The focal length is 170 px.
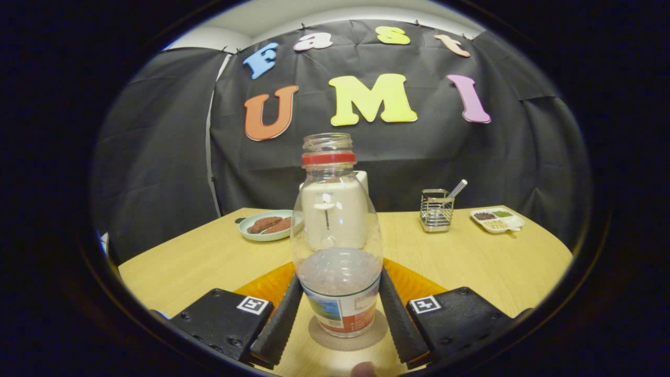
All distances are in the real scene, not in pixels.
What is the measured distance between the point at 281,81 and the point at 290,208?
723mm

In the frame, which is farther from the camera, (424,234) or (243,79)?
(243,79)

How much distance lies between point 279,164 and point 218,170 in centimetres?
45.4

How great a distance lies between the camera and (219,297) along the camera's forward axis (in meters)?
0.06

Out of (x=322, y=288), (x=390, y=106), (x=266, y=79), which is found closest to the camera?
(x=322, y=288)

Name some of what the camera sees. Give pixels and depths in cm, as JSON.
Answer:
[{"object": "bottle", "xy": [337, 246], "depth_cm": 9.3}]

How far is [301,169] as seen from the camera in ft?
2.19

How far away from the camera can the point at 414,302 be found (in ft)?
0.22

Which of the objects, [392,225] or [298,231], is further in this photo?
[392,225]

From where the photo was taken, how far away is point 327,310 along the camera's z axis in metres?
0.10

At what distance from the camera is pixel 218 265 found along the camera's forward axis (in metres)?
0.26

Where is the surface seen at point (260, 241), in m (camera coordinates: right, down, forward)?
(-0.188, 0.128, 0.367)

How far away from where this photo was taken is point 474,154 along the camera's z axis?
0.51 meters

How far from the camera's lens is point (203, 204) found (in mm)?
744

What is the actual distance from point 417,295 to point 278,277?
96 millimetres

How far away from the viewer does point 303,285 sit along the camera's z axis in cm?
10.1

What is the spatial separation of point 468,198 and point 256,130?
1.00 m

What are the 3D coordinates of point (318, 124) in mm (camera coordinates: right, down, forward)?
(-83, -320, 626)
